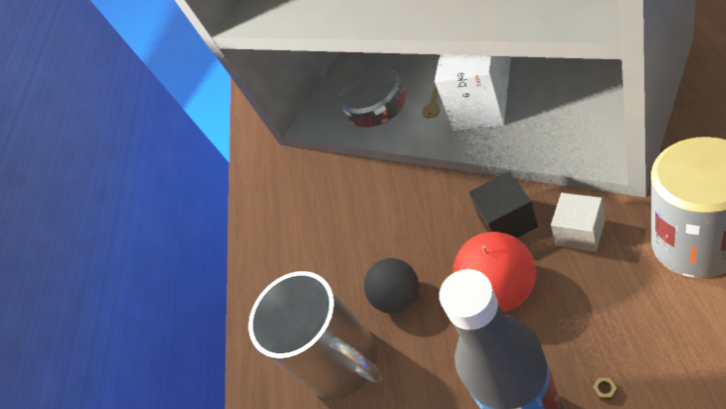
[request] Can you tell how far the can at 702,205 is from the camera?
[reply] 43.6 cm
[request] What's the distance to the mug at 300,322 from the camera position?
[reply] 59.7 cm
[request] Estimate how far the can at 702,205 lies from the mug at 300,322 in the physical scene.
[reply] 37.8 cm
